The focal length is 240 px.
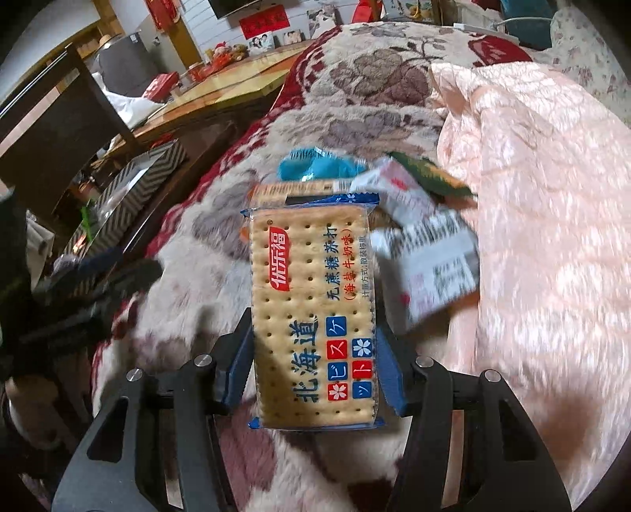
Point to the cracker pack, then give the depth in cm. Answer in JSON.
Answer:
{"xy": [312, 315], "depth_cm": 10.2}

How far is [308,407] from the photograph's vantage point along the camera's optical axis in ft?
0.300

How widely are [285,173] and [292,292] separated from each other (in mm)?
130

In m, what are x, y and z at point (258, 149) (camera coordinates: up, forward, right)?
(0.142, 0.290, -0.070)

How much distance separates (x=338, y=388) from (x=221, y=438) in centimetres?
10.0

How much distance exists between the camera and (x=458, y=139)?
0.186 meters

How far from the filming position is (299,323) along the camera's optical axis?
3.98 inches

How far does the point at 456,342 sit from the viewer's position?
11.7 cm

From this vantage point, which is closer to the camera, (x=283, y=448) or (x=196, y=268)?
(x=283, y=448)

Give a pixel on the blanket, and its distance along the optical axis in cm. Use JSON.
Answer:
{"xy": [197, 244], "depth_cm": 21.7}

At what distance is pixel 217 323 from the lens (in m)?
0.165

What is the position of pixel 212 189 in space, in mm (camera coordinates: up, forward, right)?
(84, 272, -122)

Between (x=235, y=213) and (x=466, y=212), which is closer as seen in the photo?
(x=466, y=212)

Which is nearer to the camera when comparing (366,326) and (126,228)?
(366,326)

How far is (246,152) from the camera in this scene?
0.971 ft

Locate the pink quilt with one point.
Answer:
(532, 205)

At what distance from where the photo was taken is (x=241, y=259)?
191mm

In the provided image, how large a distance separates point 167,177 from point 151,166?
1.37 inches

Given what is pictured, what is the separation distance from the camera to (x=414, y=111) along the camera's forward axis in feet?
0.958

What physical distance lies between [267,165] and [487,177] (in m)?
0.223
